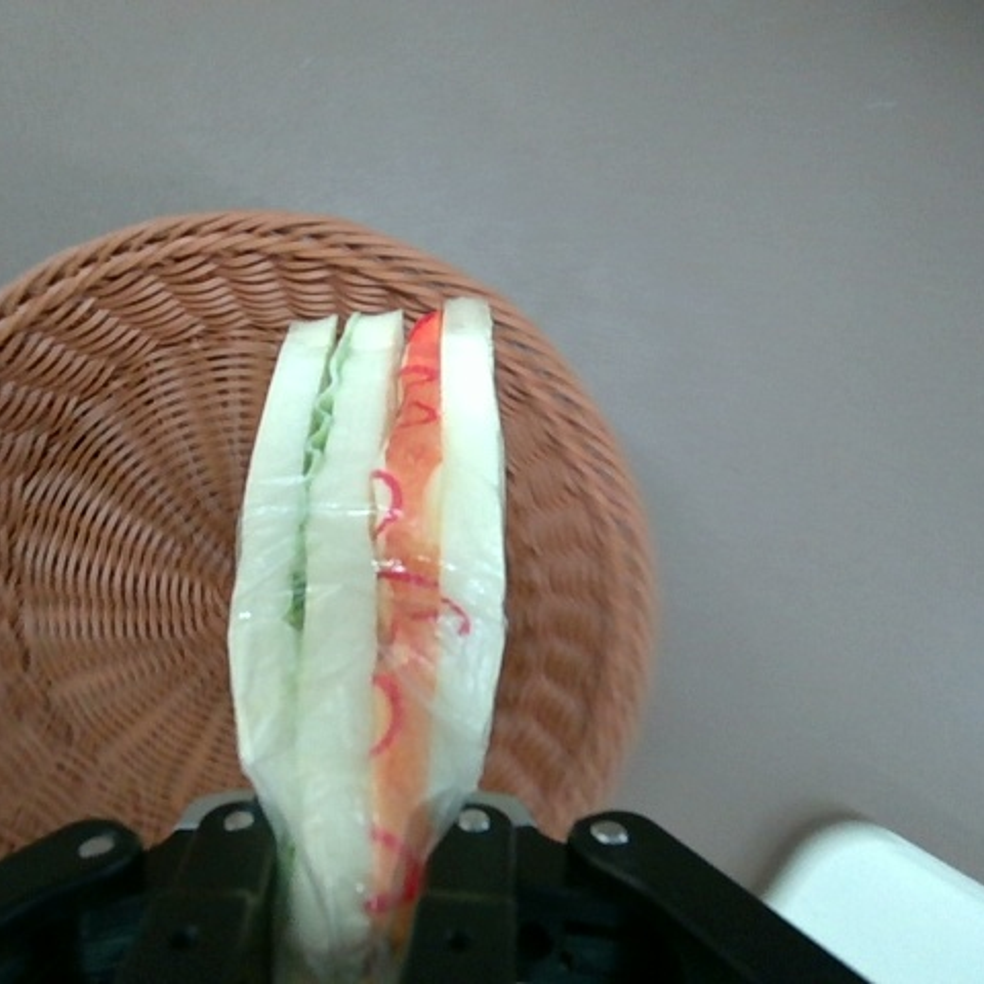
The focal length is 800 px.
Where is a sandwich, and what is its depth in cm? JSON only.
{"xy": [372, 618], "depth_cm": 12.2}
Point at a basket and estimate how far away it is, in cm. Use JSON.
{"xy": [31, 577], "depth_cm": 33.0}
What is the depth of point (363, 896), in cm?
10.9
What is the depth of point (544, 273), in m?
0.328
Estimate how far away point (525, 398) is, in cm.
28.9
